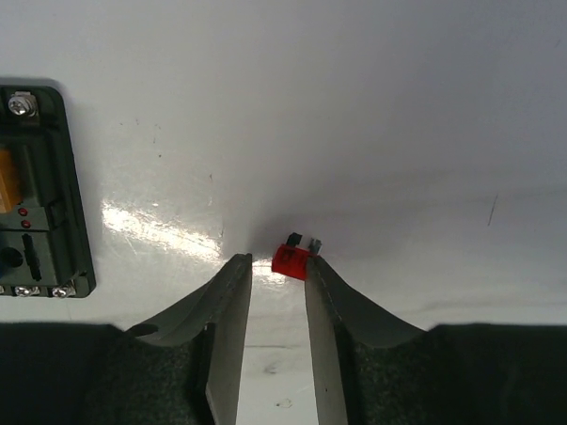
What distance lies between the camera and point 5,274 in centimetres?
13.3

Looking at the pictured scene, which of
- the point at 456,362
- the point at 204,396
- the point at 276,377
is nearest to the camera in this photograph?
the point at 456,362

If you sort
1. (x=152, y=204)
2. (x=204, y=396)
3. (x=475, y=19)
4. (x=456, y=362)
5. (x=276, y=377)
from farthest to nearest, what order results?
(x=276, y=377) → (x=152, y=204) → (x=475, y=19) → (x=204, y=396) → (x=456, y=362)

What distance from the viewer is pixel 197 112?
134 millimetres

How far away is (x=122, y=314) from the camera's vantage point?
0.167 metres

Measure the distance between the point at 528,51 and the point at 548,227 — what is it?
70 millimetres

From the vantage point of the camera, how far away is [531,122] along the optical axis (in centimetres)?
13.5

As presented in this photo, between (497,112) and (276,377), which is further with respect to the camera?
(276,377)

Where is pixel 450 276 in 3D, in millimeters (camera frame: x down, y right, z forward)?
(28, 73, 159)

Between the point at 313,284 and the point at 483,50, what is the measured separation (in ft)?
0.323

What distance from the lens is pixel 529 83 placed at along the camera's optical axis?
0.130m

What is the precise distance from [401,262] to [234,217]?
7.3 centimetres

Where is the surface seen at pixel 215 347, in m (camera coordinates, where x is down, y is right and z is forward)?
(0.025, -0.013, 0.068)

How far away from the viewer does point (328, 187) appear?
144 millimetres

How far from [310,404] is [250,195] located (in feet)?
0.382

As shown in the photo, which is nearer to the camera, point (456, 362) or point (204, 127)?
point (456, 362)

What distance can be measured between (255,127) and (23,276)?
0.101 metres

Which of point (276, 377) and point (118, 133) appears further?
point (276, 377)

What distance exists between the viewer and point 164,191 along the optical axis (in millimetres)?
145

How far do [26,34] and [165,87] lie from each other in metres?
0.048

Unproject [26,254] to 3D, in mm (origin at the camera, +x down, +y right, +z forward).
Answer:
(15, -92, 130)

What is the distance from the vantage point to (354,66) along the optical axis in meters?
0.128

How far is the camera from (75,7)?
122 mm
